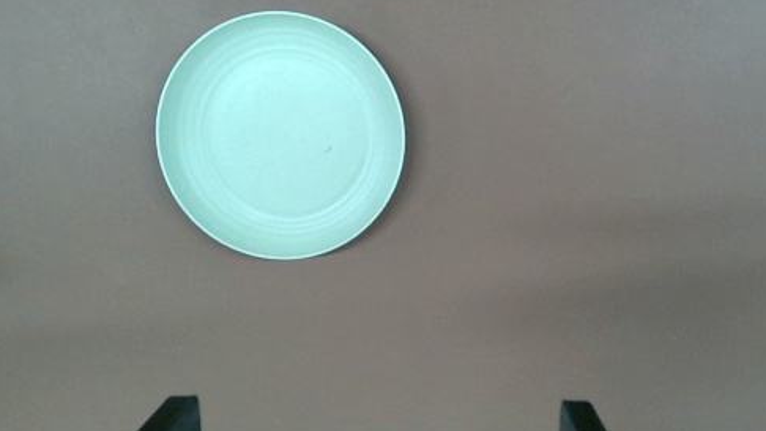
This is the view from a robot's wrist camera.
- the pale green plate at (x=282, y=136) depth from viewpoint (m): 0.578
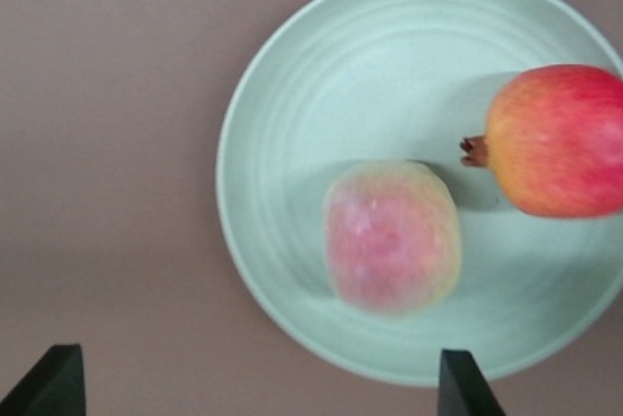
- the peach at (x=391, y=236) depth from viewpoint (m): 0.288
